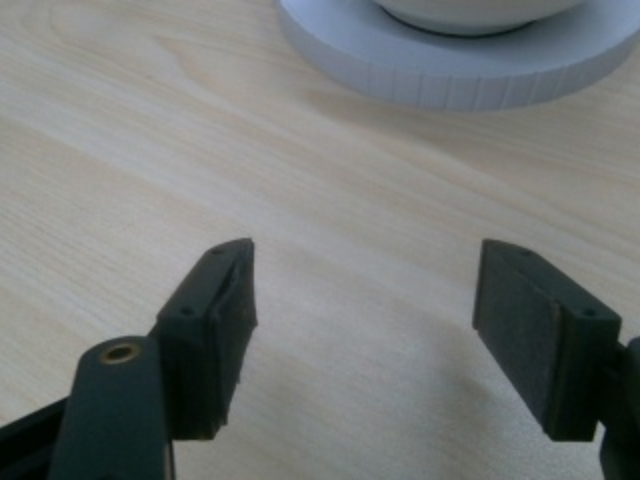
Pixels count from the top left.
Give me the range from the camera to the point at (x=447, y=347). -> 11.9 cm from the camera.
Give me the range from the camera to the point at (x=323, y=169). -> 15.5 cm from the camera.
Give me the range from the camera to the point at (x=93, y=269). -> 14.2 cm from the camera.
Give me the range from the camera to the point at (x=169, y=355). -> 6.5 cm from the camera.
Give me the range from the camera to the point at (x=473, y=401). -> 11.1 cm from the camera.
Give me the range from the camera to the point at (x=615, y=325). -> 6.6 cm from the camera.
